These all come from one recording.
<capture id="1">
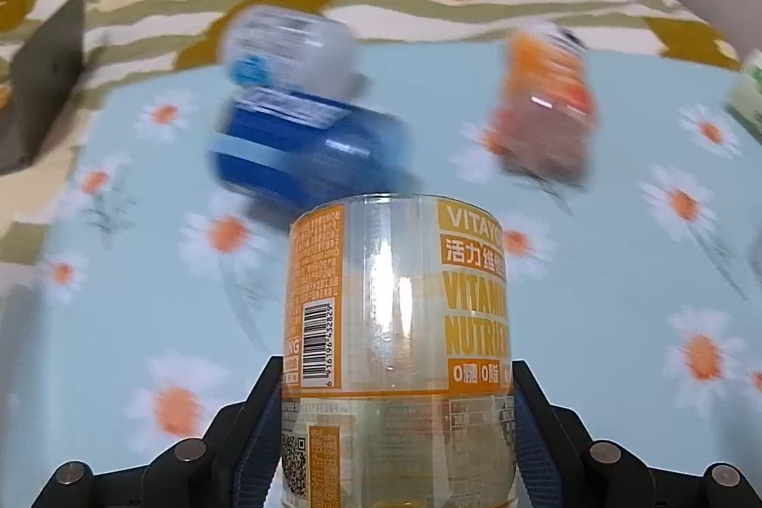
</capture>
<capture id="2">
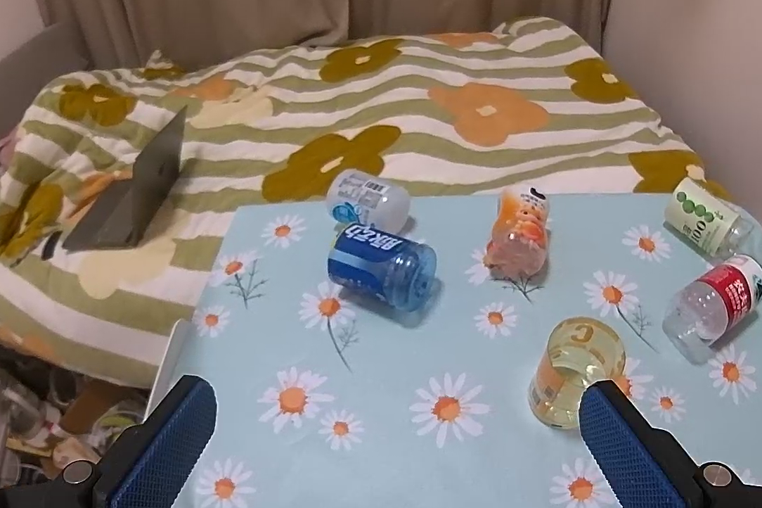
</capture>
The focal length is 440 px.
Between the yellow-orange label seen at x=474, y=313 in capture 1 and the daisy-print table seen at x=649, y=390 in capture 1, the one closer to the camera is the yellow-orange label.
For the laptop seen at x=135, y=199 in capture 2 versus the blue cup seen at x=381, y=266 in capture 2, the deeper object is the laptop.
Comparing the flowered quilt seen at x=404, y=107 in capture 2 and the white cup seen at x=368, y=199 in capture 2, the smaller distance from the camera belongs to the white cup.
